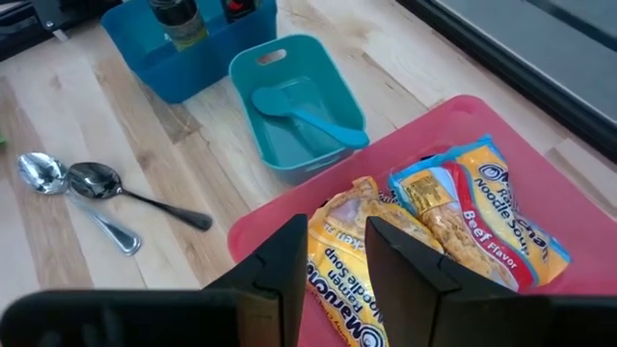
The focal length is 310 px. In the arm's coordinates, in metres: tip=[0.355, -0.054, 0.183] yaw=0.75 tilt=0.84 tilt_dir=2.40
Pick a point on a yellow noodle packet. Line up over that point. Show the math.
Yellow noodle packet: pixel (337, 280)
Going straight down, the gripper lands at: (339, 287)
Offset right in the image ≈ -0.002 m
Offset up in the image ≈ 0.006 m
Image right, in the arm's axes = (cos(yaw), sin(yaw)) = (cos(0.75), sin(0.75)) = (0.732, 0.682)
Image up, in the arm's axes = (-sin(yaw), cos(yaw)) = (-0.682, 0.732)
Move = offset right × image right + offset up × image up = -0.002 × (0.732, 0.682) + 0.006 × (-0.682, 0.732) = (-0.006, 0.003) m
Goal = tip + move = (0.355, -0.054) + (-0.006, 0.003) = (0.349, -0.051) m
Distance to move = √((-0.006)² + 0.003²) = 0.007 m
Lined up to begin with (within 0.02 m)? 0.007 < 0.02, so yes
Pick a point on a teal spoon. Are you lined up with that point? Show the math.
Teal spoon: pixel (271, 101)
Going straight down, the gripper lands at: (339, 287)
Offset right in the image ≈ -0.071 m
Offset up in the image ≈ 0.211 m
Image right, in the arm's axes = (cos(yaw), sin(yaw)) = (cos(0.75), sin(0.75)) = (0.732, 0.682)
Image up, in the arm's axes = (-sin(yaw), cos(yaw)) = (-0.682, 0.732)
Move = offset right × image right + offset up × image up = -0.071 × (0.732, 0.682) + 0.211 × (-0.682, 0.732) = (-0.196, 0.106) m
Goal = tip + move = (0.355, -0.054) + (-0.196, 0.106) = (0.159, 0.052) m
Distance to move = √((-0.196)² + 0.106²) = 0.223 m
Lined up (within 0.02 m)? 0.223 ≥ 0.02, so no
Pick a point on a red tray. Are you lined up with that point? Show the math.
Red tray: pixel (553, 203)
Going straight down, the gripper lands at: (339, 287)
Offset right in the image ≈ 0.179 m
Offset up in the image ≈ 0.063 m
Image right, in the arm's axes = (cos(yaw), sin(yaw)) = (cos(0.75), sin(0.75)) = (0.732, 0.682)
Image up, in the arm's axes = (-sin(yaw), cos(yaw)) = (-0.682, 0.732)
Move = offset right × image right + offset up × image up = 0.179 × (0.732, 0.682) + 0.063 × (-0.682, 0.732) = (0.088, 0.168) m
Goal = tip + move = (0.355, -0.054) + (0.088, 0.168) = (0.443, 0.114) m
Distance to move = √(0.088² + 0.168²) = 0.190 m
Lined up (within 0.02 m)? 0.190 ≥ 0.02, so no
